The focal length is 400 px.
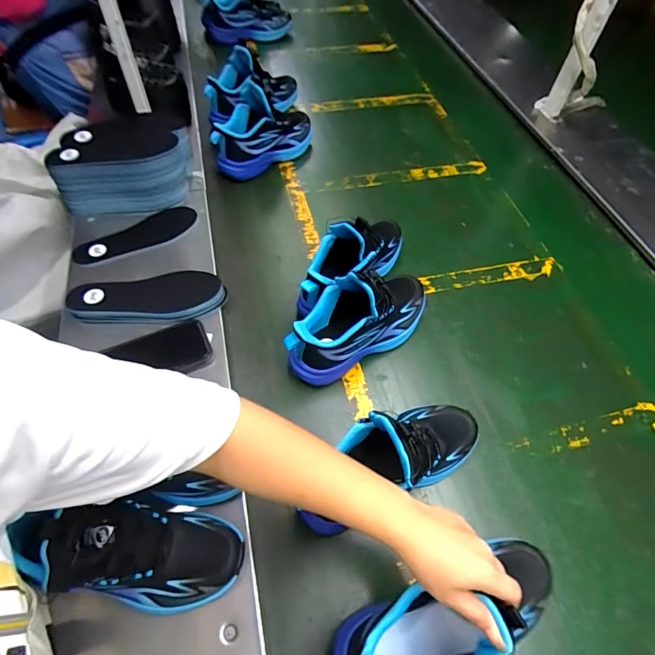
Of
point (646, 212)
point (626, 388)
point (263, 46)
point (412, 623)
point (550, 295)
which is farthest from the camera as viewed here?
point (263, 46)

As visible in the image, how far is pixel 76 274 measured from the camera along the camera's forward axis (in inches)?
25.97

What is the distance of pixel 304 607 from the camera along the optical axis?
44.9 centimetres

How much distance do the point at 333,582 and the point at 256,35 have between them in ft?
4.484

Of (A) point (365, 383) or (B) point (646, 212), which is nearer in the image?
(A) point (365, 383)

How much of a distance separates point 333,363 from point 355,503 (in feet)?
0.854

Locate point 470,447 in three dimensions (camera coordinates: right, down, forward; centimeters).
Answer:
(18.1, 15.2, 50.9)

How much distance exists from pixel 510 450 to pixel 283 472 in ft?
1.247

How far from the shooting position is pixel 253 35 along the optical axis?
1.176 m

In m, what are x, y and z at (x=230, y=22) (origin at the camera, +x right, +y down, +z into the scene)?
(-0.269, -0.843, 1.115)

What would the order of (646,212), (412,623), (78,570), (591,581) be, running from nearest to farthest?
(78,570) → (412,623) → (591,581) → (646,212)

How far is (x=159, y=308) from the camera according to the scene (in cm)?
59.2

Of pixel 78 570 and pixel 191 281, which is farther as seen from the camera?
pixel 191 281

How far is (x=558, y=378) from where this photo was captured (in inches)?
24.28

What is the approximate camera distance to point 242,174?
84.2cm

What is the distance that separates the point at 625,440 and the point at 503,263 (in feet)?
1.117

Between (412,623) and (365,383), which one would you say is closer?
(412,623)

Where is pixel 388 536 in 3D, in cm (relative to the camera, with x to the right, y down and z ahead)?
(4.8, 16.5, 31.9)

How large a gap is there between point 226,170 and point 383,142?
390 mm

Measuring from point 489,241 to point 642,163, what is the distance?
436mm

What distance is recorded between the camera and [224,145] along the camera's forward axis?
2.487 feet

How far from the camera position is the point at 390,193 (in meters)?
0.851

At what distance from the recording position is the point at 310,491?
0.312 metres
